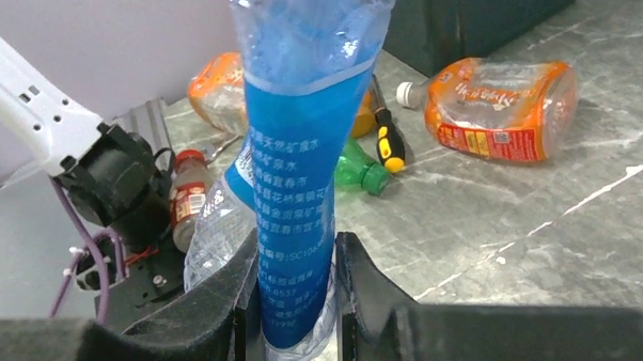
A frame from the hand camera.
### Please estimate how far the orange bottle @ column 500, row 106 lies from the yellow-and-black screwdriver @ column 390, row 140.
12.1 cm

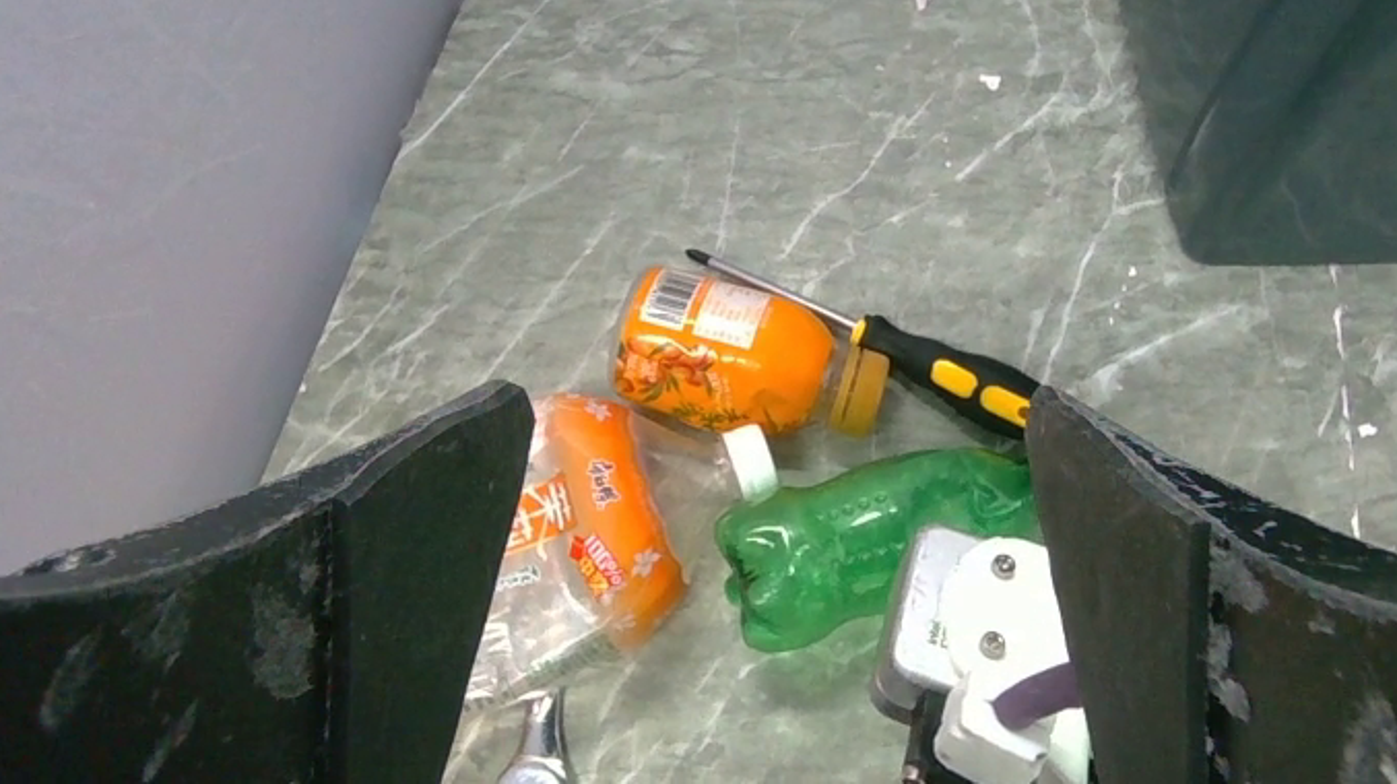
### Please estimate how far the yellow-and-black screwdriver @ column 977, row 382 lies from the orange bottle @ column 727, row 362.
11.3 cm

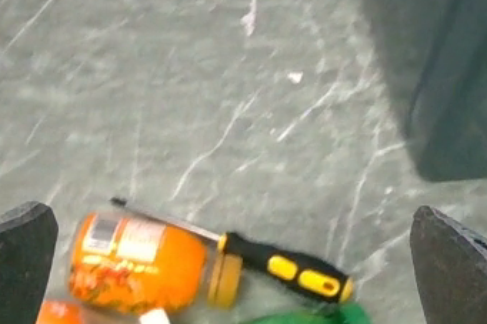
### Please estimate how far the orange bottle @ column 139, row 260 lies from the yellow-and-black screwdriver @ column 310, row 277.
12.3 cm

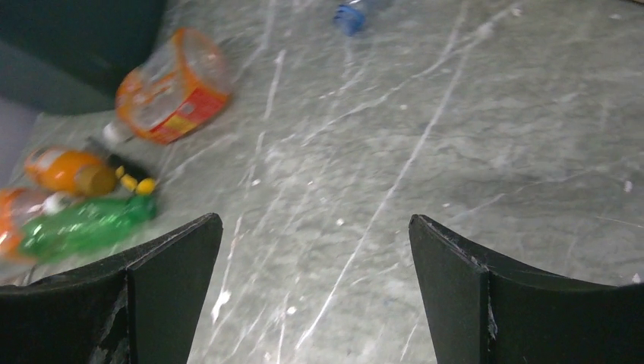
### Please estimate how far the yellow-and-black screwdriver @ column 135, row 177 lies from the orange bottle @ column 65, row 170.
10.6 cm

